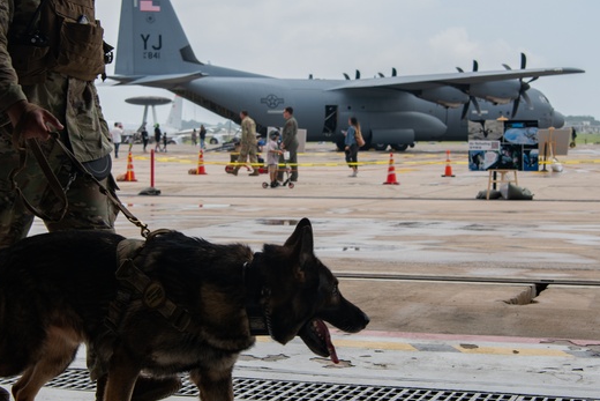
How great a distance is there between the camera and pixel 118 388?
3.39m

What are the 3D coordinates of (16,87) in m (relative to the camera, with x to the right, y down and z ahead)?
(-1.10, -0.44, 3.89)

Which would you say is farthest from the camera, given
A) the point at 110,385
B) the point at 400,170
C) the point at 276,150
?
the point at 400,170

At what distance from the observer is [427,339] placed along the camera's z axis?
18.6ft

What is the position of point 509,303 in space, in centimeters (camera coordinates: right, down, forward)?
(142, 70, 700)

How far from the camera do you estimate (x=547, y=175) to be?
2725cm

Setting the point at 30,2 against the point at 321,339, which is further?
the point at 30,2

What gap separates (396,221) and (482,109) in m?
32.4

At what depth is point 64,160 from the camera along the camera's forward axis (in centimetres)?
430

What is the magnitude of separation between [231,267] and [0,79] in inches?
51.1

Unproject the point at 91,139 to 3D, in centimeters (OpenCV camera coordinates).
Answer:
(-92, -27, 445)

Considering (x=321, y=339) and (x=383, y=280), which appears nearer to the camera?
(x=321, y=339)

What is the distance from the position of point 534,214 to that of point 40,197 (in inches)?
448

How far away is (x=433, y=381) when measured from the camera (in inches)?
186

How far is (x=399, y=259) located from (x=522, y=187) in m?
10.6

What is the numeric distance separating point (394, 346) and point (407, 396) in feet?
3.28

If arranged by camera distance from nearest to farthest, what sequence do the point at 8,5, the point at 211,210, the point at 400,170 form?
the point at 8,5 → the point at 211,210 → the point at 400,170

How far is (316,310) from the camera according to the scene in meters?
3.41

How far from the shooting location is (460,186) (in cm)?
2227

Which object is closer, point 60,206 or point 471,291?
point 60,206

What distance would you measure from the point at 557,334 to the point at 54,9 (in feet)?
11.0

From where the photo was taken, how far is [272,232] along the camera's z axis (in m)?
11.7

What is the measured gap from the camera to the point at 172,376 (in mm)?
3760
